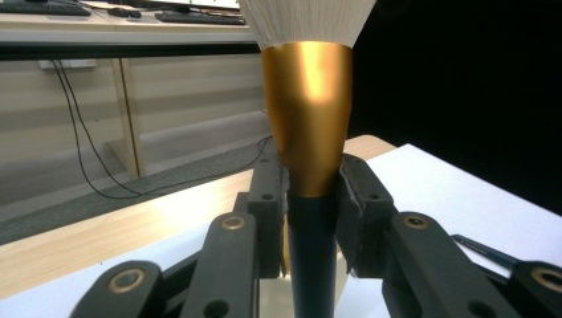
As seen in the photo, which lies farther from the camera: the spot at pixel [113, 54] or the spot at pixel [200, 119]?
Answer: spot at pixel [200, 119]
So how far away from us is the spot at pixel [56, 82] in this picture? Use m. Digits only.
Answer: 1.038
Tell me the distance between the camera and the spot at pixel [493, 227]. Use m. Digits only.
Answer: 0.422
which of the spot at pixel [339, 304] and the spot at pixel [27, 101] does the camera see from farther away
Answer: spot at pixel [27, 101]
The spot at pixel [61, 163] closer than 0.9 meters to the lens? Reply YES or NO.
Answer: NO
